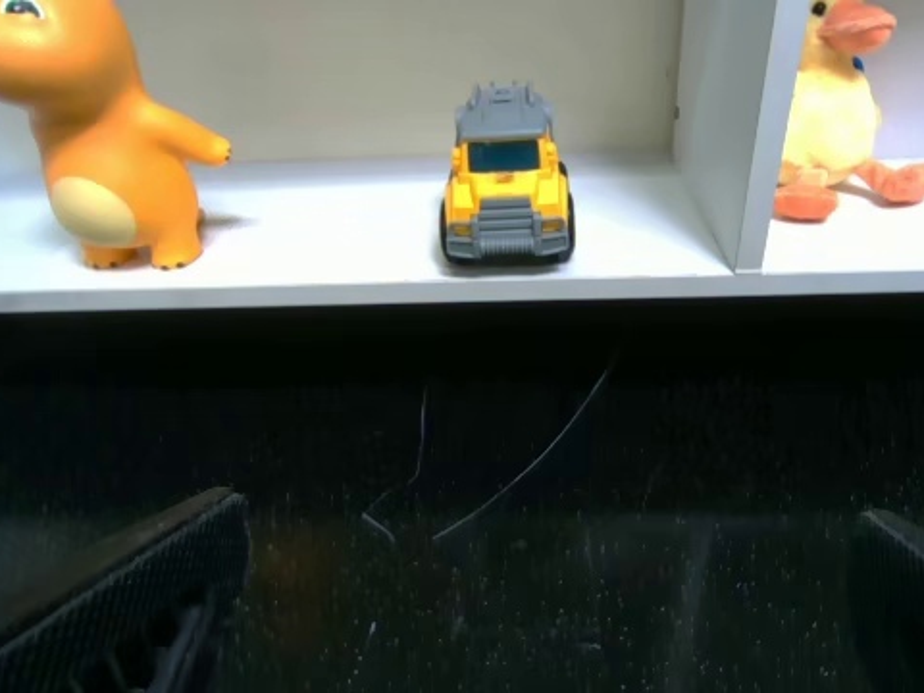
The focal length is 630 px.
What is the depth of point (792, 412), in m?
0.346
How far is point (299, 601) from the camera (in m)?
0.262
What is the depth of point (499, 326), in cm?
43.4
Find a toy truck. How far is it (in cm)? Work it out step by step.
Location: (509, 203)
Opposite edges: (452, 174), (567, 172)
Apparent size = √((567 - 452)² + (174 - 172)²) = 115 px
Actual size ≈ 5.3 cm
Distance = focal length × actual size / apparent size = 630 × 5.3 / 115 = 29.0 cm
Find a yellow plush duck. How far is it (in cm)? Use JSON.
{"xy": [832, 116], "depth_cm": 32.8}
